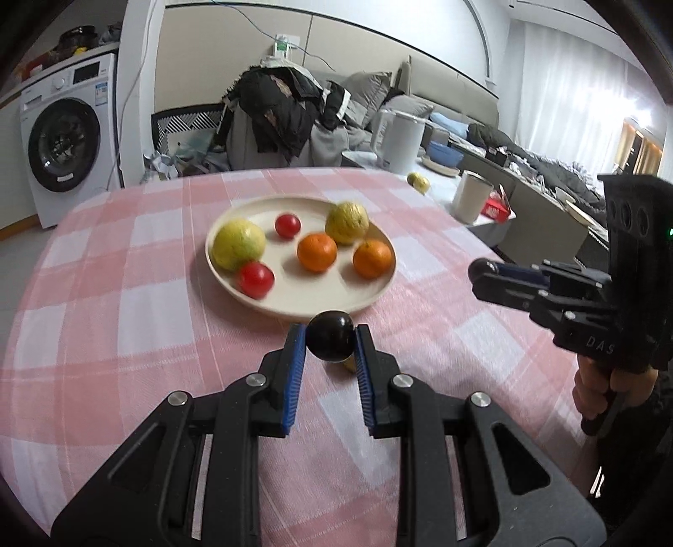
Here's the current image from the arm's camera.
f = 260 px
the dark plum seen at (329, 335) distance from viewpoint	4.5 in
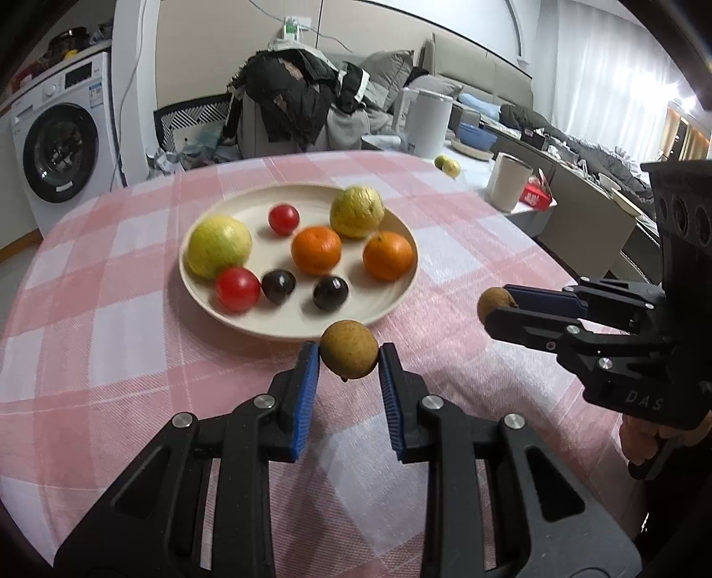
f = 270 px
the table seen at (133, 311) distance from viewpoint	6.7 in
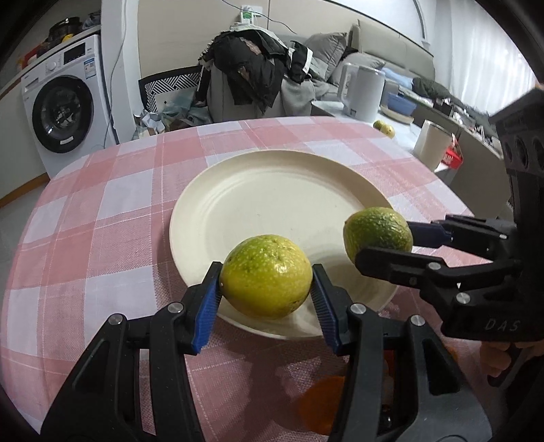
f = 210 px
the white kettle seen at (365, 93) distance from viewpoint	24.5 in
